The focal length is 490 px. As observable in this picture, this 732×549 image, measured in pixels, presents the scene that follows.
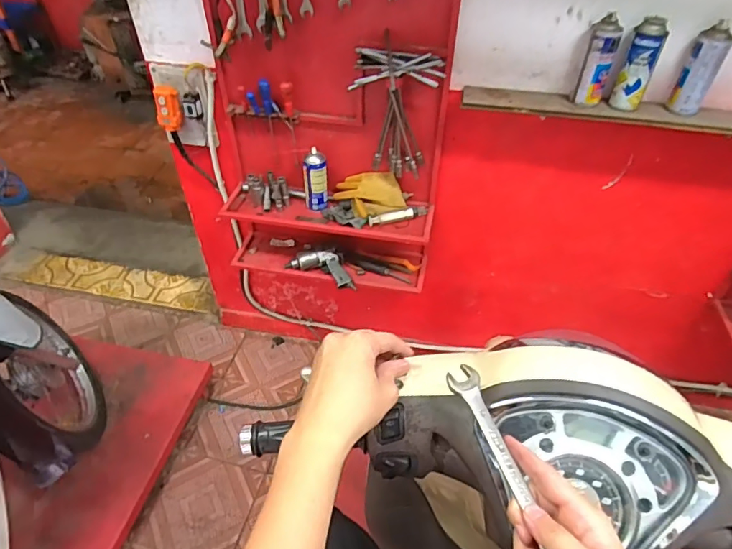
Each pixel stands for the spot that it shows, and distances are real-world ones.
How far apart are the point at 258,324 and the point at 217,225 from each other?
1.584ft

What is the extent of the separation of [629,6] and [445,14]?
36.7cm

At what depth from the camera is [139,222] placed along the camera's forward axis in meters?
2.43

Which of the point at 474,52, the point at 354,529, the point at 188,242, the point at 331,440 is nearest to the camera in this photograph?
the point at 331,440

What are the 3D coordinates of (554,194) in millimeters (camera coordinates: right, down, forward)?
(518, -220, 1340)

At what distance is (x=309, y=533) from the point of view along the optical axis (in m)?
0.35

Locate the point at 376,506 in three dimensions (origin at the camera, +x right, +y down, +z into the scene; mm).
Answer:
(17, 393, 824)

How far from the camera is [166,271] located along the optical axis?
212.7 centimetres

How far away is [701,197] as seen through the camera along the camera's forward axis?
1.23m

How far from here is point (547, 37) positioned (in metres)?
1.06

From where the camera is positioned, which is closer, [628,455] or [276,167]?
[628,455]

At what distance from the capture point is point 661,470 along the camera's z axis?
43.7 cm

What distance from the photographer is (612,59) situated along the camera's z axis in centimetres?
101.3

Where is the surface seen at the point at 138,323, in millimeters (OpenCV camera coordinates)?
(-921, 196, 1968)

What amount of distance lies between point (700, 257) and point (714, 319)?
0.857 ft

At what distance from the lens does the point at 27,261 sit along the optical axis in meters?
2.17

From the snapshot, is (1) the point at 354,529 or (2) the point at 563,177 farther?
(2) the point at 563,177

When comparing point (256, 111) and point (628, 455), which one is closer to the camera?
point (628, 455)

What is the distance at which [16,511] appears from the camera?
4.389ft

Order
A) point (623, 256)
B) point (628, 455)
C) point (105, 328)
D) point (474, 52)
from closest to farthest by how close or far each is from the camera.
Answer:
point (628, 455) → point (474, 52) → point (623, 256) → point (105, 328)

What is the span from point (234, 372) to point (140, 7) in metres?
1.21

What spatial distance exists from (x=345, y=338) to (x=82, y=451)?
1.38 metres

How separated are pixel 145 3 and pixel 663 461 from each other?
1340 mm
